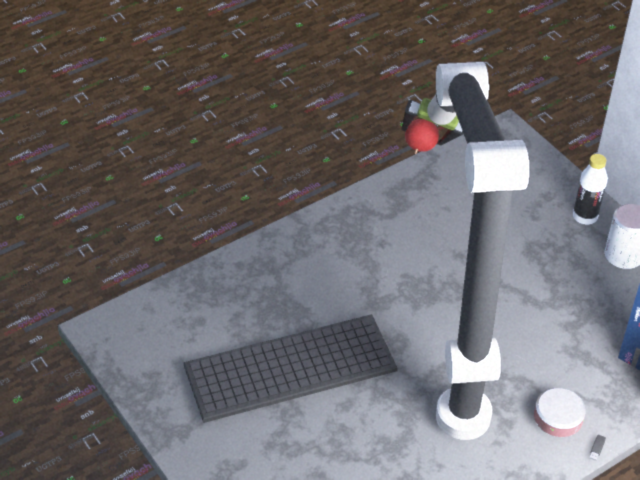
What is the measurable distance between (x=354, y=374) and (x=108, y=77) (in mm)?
2186

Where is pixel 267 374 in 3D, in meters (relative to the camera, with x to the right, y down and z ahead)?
(-0.092, 0.237, 2.411)

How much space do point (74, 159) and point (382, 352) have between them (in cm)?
189.1

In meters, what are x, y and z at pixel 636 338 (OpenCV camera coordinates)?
(0.557, 0.173, 2.406)

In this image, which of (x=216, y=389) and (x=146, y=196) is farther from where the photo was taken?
(x=146, y=196)

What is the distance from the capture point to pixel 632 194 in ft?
10.630

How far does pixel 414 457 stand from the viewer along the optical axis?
231.9cm

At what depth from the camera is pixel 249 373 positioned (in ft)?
7.924

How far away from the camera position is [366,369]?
7.947ft

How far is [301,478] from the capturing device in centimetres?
228.7

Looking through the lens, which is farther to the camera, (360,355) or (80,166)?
(80,166)

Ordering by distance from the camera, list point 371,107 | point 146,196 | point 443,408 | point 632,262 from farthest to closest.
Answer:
point 371,107 → point 146,196 → point 632,262 → point 443,408

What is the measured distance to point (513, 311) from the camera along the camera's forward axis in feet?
8.337

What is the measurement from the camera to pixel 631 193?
3.242 metres

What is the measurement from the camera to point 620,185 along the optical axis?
326.5cm

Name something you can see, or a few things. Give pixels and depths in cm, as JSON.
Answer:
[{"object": "can", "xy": [624, 237], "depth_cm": 255.4}]

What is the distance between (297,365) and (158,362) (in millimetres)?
250

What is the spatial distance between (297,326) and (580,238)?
1.952 ft
